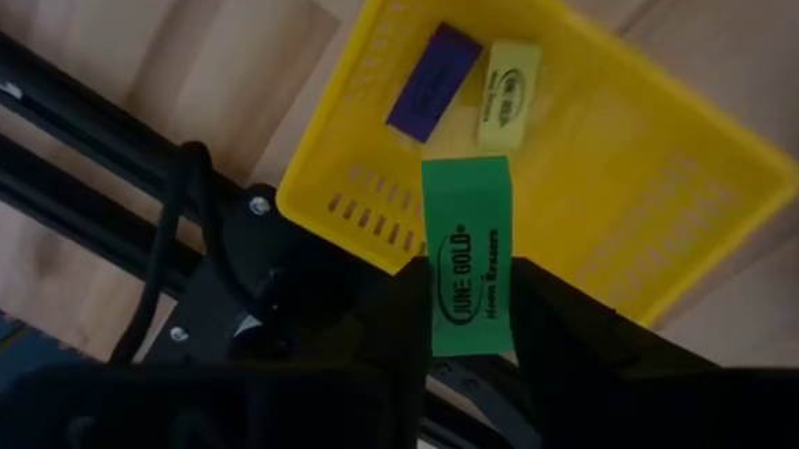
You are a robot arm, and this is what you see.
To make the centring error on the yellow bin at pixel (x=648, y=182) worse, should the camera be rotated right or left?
Left
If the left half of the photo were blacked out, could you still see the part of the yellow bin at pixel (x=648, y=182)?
Yes
